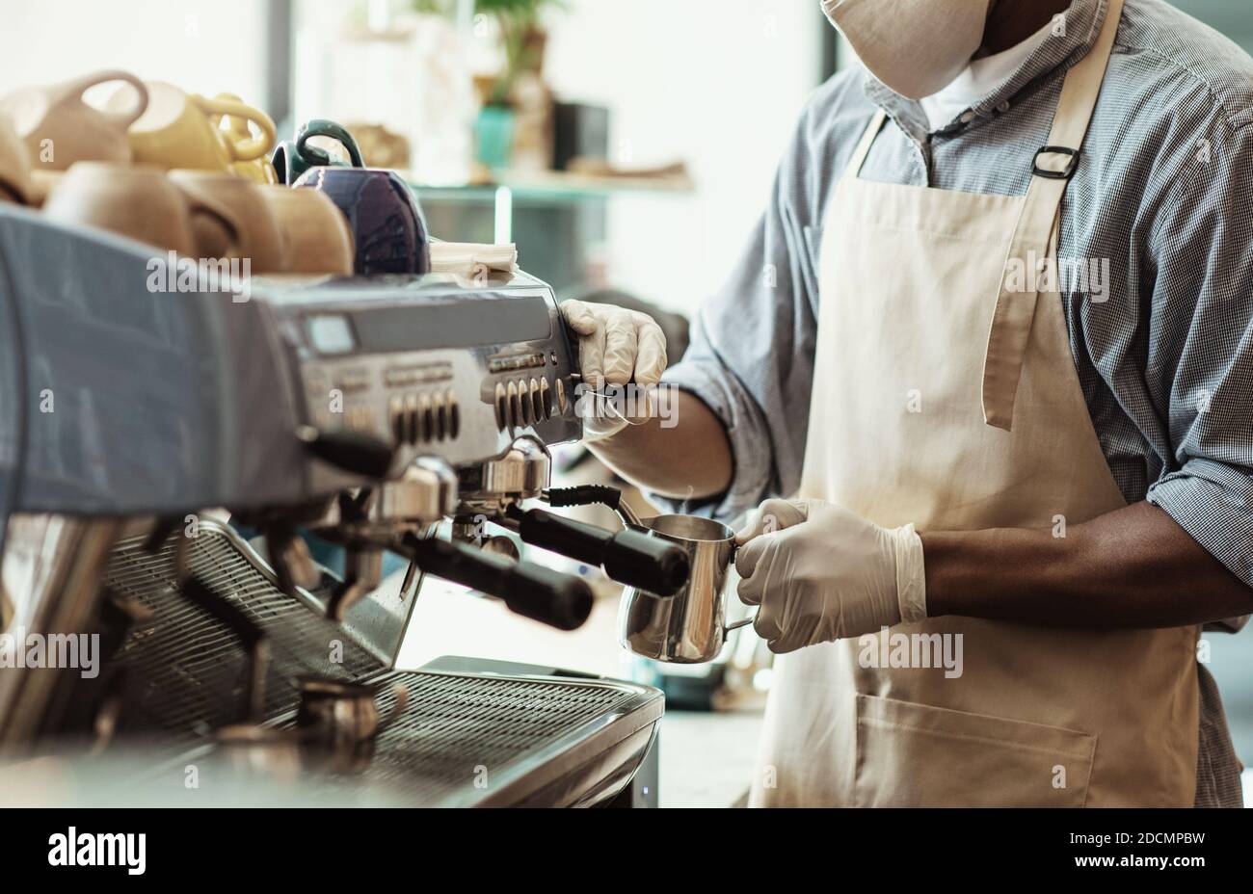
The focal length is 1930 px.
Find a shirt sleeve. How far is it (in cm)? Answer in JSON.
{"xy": [762, 348], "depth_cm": 171.3}
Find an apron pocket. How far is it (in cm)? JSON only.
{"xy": [965, 757], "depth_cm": 153.1}
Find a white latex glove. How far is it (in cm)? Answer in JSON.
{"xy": [826, 572], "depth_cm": 145.1}
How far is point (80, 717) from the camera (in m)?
1.153
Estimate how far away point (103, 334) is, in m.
1.020
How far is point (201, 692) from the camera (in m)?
1.217
